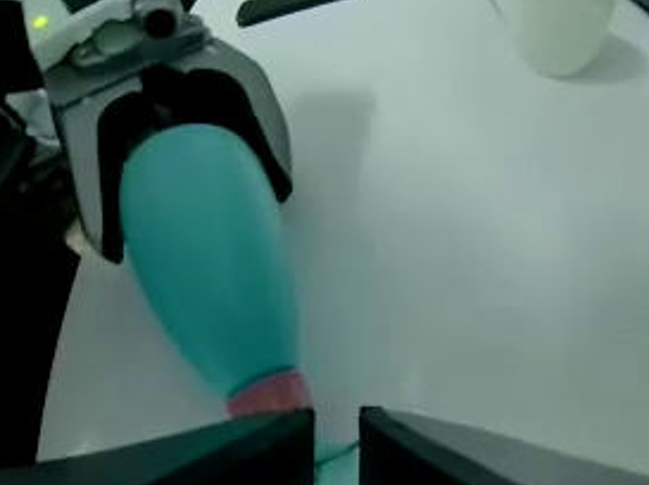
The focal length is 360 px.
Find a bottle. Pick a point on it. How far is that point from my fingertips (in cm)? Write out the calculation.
Where the fingertips would meet: pixel (315, 403), depth ≈ 10.7 cm
Bottle: pixel (208, 253), depth ≈ 15.5 cm
Ahead = object depth − fingertip depth = 15.5 − 10.7 = 4.8 cm
Right of the fingertips ≈ -5.1 cm
Down from the fingertips ≈ -4.5 cm
Distance = √(ahead² + right² + down²) = √(4.8² + (-5.1)² + (-4.5)²) = 8.3 cm
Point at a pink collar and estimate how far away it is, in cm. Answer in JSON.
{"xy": [272, 393], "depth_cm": 15.0}
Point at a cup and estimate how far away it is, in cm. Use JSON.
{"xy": [557, 13], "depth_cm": 21.3}
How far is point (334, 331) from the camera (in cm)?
19.6
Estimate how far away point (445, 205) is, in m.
0.222
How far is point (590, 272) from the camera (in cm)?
17.7
